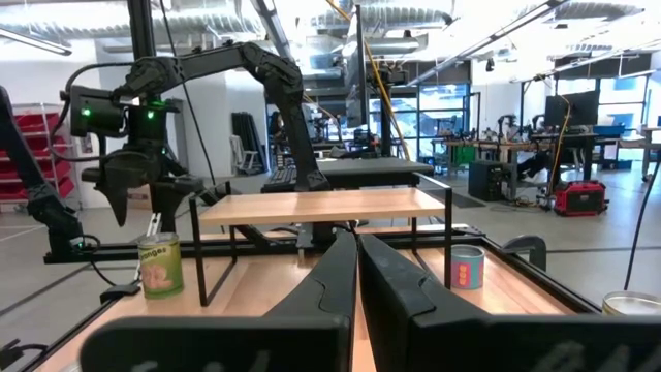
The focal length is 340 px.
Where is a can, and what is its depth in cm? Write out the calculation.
Pixel: (159, 251)
Opposite edges: (157, 233), (164, 296)
Size in the image = √((164 − 157)² + (296 − 233)²) = 63 px
Physical size ≈ 11.2 cm
Depth = focal length × physical size ÷ size in the image = 340 × 11.2 ÷ 63 = 60.4 cm
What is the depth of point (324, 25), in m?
4.534
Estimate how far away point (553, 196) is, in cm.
442.0
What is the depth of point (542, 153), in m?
4.736
